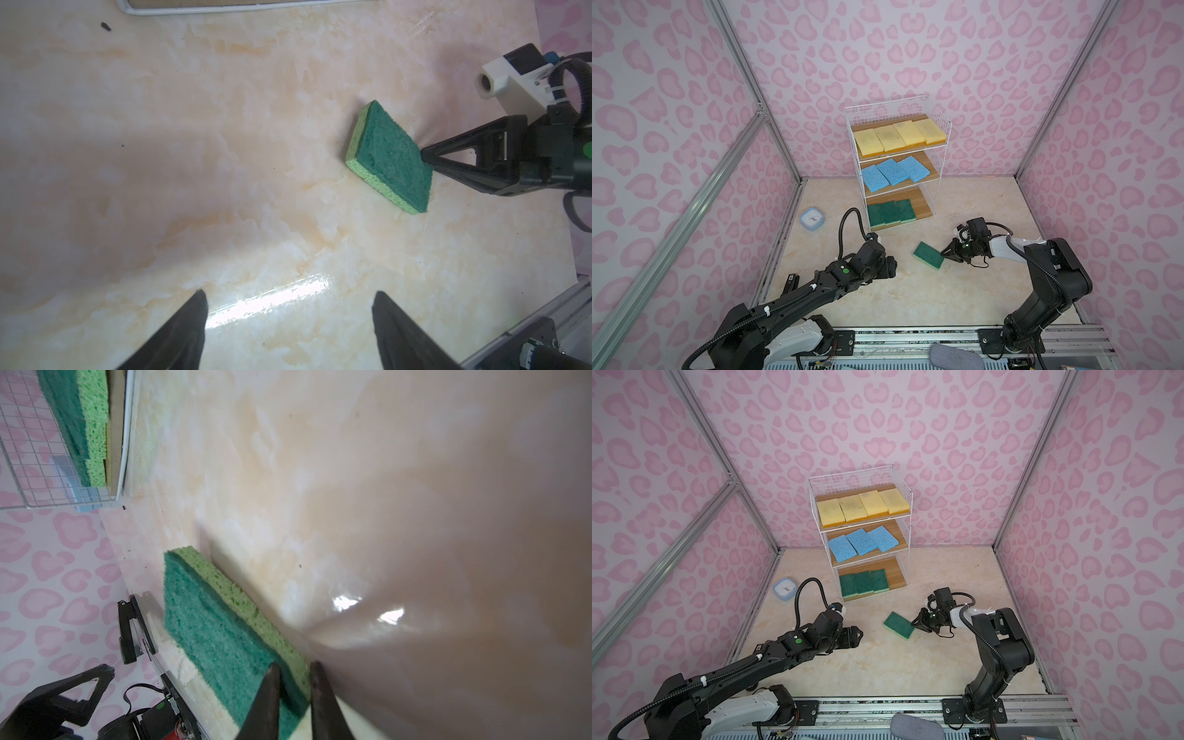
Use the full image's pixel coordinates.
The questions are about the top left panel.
1. Which way is the sponge at (x=394, y=160) from the fingertips, left or right, and how far in inches?
4.5 to the right
2. How far must the jaws travel forward to reach the level of the sponge at (x=394, y=160) in inches? Digits only.
5.8
3. State the up/down offset of the sponge at (x=394, y=160) from the gripper's pointing line in the gripper's frame. Use inches.
0.3 up
